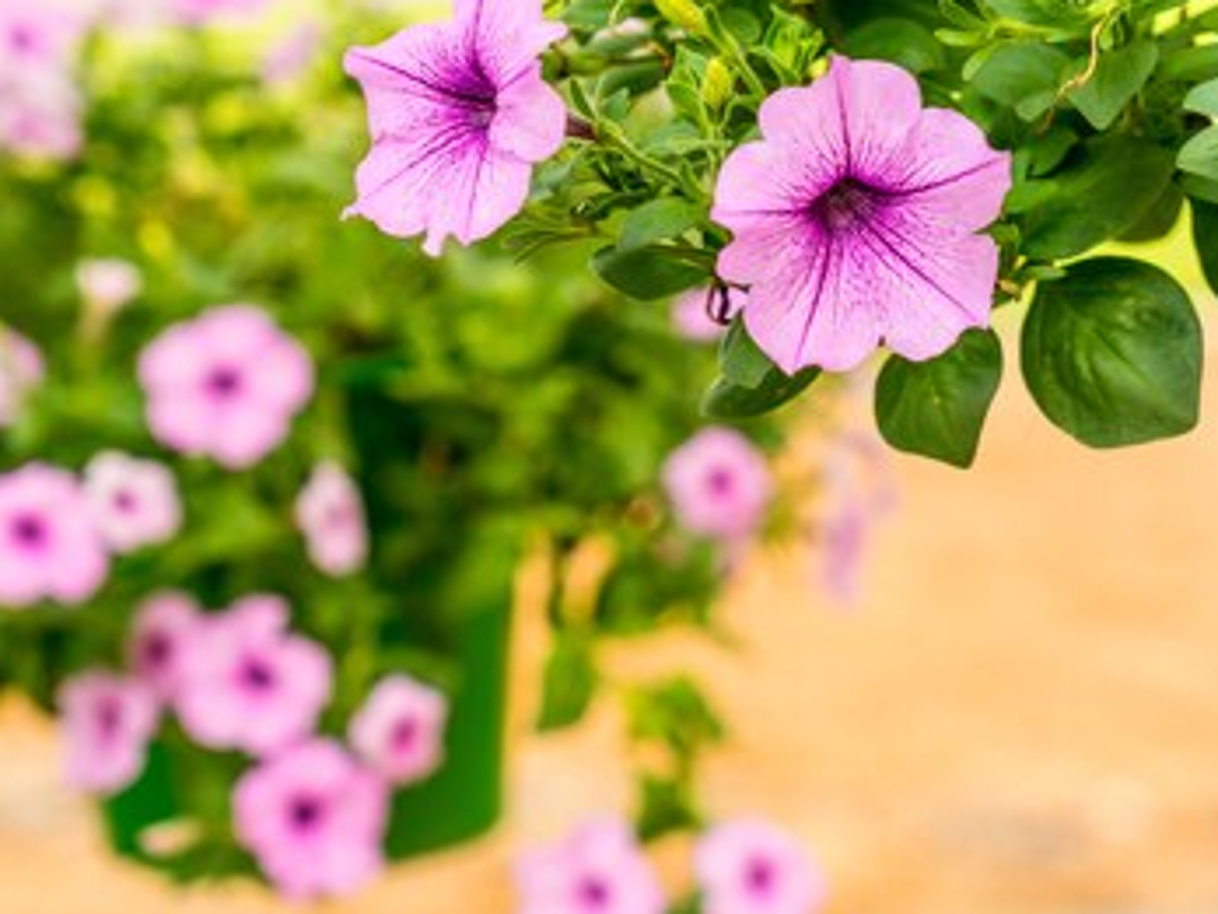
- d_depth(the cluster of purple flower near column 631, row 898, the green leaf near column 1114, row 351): 717 mm.
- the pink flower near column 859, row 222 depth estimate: 870 mm.
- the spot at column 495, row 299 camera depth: 1565 mm.
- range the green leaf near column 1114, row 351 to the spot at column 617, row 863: 755 mm.
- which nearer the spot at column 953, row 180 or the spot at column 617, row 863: The spot at column 953, row 180.
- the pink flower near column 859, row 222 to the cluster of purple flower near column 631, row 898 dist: 792 mm.
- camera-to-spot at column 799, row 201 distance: 865 mm.
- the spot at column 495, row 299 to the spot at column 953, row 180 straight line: 705 mm.
